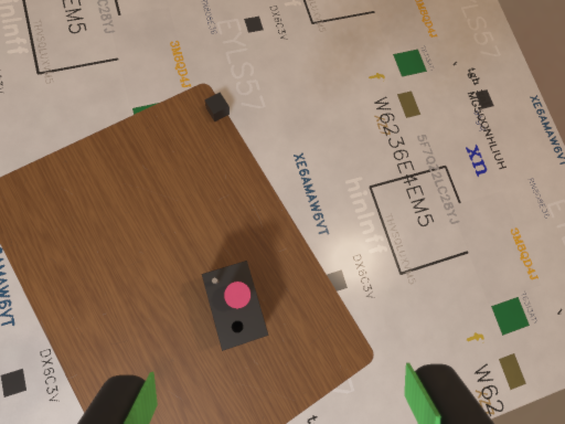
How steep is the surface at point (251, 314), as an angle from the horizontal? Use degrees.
Approx. 0 deg
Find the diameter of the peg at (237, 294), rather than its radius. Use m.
Approx. 0.021 meters
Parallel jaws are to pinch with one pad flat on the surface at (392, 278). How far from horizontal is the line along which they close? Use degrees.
Approx. 90 deg
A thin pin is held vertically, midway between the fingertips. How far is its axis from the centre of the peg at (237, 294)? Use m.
Approx. 0.028 meters
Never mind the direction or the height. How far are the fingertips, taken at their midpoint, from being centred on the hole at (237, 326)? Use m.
Approx. 0.013 meters
